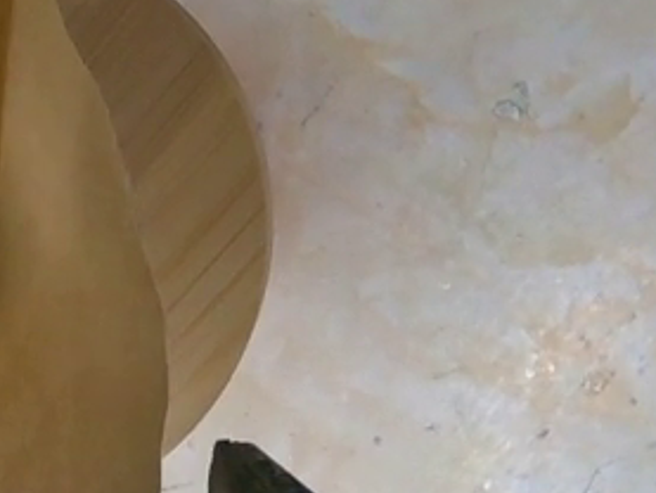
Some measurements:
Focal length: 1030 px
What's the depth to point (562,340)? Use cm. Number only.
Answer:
33.9
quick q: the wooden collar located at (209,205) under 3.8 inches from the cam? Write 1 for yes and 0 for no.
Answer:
0
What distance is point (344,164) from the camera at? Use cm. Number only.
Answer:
33.3
